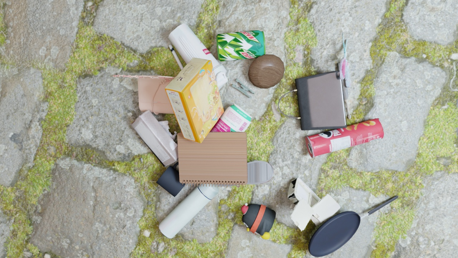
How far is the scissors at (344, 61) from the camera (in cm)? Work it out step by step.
Opposite edges: (342, 32), (347, 87)
Real size parallel to the image plane ≈ 17.0 cm
Apparent size = √((347 - 342)² + (87 - 32)²) = 55 px
Focal length ≈ 330 px
Depth = focal length × real size / apparent size = 330 × 17.0 / 55 = 102.0 cm
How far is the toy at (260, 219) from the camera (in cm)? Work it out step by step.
Opposite edges: (262, 204), (262, 238)
Real size parallel to the image plane ≈ 11.0 cm
Apparent size = 238 - 204 = 34 px
Depth = focal length × real size / apparent size = 330 × 11.0 / 34 = 106.8 cm
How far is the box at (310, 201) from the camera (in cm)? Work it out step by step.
Opposite edges: (290, 182), (325, 220)
Real size parallel to the image plane ≈ 15.9 cm
Apparent size = √((325 - 290)² + (220 - 182)²) = 52 px
Depth = focal length × real size / apparent size = 330 × 15.9 / 52 = 100.9 cm
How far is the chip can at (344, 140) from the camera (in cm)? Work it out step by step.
Opposite edges: (306, 147), (382, 126)
Real size parallel to the image plane ≈ 25.0 cm
Apparent size = √((382 - 306)² + (147 - 126)²) = 79 px
Depth = focal length × real size / apparent size = 330 × 25.0 / 79 = 104.4 cm
